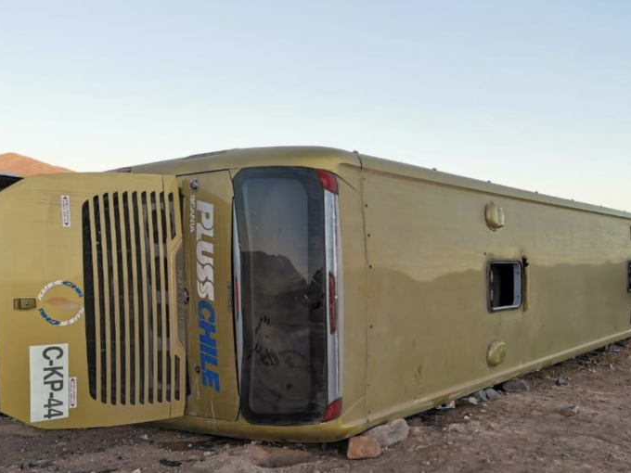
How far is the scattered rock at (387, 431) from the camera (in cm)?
412.9
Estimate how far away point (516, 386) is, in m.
6.090
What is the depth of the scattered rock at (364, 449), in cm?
389.6
